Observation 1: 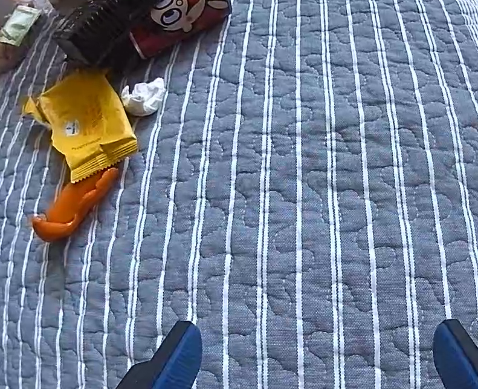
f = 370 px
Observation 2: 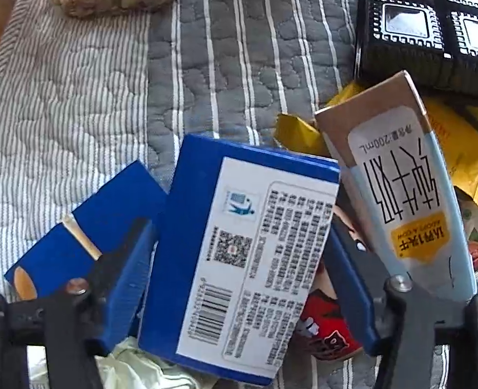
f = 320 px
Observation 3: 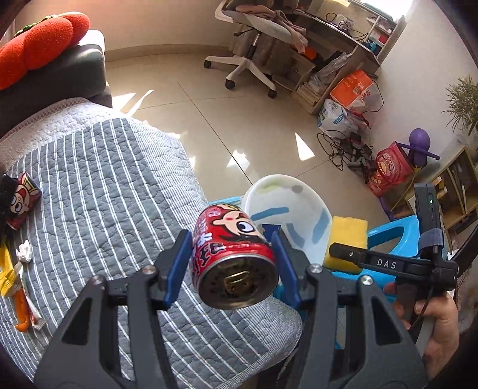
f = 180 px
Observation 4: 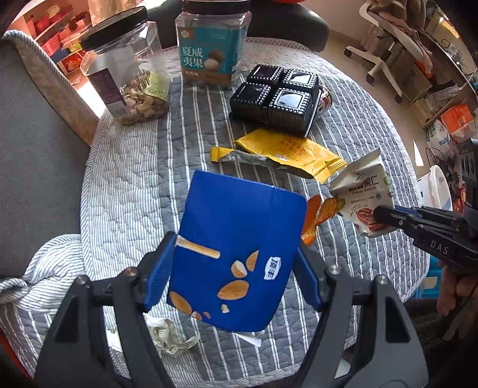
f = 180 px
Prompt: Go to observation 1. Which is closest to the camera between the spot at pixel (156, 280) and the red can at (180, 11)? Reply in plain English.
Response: Of the red can at (180, 11) and the spot at pixel (156, 280), the one nearer the lens is the spot at pixel (156, 280).

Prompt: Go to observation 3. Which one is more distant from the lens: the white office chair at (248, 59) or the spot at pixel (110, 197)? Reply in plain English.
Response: Of the white office chair at (248, 59) and the spot at pixel (110, 197), the more remote from the camera is the white office chair at (248, 59).

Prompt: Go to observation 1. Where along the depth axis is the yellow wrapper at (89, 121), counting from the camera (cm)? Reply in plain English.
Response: Along the camera's viewing axis, the yellow wrapper at (89, 121) is 28 centimetres out.

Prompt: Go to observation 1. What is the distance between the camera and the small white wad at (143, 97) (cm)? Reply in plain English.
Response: Measured from the camera, the small white wad at (143, 97) is 28 centimetres away.

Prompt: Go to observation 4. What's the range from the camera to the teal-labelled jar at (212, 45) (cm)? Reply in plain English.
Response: The teal-labelled jar at (212, 45) lies at roughly 19 centimetres from the camera.

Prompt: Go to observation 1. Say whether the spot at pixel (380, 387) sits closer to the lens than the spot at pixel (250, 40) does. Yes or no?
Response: yes

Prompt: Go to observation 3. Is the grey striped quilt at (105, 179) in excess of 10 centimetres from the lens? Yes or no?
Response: yes

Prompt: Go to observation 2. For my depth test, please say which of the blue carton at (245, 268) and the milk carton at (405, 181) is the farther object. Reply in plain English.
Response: Measured from the camera, the farther of the blue carton at (245, 268) and the milk carton at (405, 181) is the milk carton.

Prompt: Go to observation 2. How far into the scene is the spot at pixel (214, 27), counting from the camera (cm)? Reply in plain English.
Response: The distance between the lens and the spot at pixel (214, 27) is 18 centimetres.

